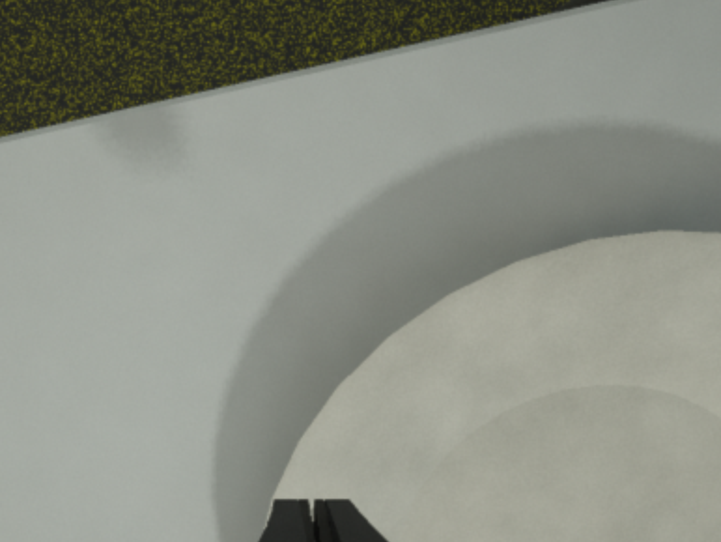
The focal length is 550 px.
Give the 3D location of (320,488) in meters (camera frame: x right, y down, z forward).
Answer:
(-0.012, 0.064, 0.156)

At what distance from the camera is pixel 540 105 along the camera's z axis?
0.174 meters

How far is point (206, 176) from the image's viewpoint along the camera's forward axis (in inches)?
6.27

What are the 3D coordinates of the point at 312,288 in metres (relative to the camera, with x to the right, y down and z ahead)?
(-0.016, 0.006, 0.168)

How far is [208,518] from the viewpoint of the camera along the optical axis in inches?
6.67

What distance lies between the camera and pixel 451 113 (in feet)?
0.557

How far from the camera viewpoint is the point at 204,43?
94.9 centimetres

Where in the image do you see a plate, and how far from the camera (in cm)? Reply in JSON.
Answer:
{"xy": [665, 490], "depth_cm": 19.0}

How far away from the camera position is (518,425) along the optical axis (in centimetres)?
17.9

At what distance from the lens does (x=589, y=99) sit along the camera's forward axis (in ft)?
0.577

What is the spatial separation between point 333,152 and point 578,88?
69 mm

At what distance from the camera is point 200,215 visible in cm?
16.0
